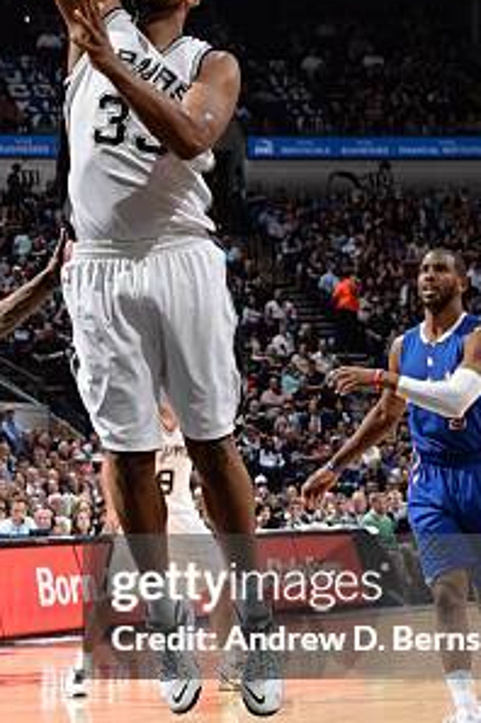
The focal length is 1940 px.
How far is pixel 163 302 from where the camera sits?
6082 mm

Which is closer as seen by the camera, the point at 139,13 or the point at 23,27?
the point at 139,13

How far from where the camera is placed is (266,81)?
32.4m

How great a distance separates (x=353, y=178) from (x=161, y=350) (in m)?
24.6

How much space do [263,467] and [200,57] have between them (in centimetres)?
1523

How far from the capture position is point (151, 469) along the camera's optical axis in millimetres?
6277

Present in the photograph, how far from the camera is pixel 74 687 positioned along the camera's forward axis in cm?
1230

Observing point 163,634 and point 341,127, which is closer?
point 163,634

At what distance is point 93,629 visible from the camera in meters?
13.6

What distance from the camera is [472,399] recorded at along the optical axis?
874 centimetres

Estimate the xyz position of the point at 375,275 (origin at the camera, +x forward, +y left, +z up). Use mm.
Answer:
(27469, -1901, 1217)

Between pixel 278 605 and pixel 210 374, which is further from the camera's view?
pixel 278 605

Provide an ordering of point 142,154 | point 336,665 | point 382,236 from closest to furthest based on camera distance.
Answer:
point 142,154, point 336,665, point 382,236

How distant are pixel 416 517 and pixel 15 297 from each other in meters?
3.12

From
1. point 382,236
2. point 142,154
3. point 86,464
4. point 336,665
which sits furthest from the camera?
point 382,236

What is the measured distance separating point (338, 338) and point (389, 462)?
405cm

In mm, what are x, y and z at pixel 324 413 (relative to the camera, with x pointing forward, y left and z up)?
(23075, -993, -619)

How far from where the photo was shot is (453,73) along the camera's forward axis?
33.3m

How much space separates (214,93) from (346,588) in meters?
13.4

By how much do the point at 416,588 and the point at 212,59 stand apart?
528 inches

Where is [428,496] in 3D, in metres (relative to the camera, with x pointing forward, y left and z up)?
(9.33, -0.90, -0.65)

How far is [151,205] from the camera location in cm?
612

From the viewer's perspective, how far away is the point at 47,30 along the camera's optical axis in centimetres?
3299
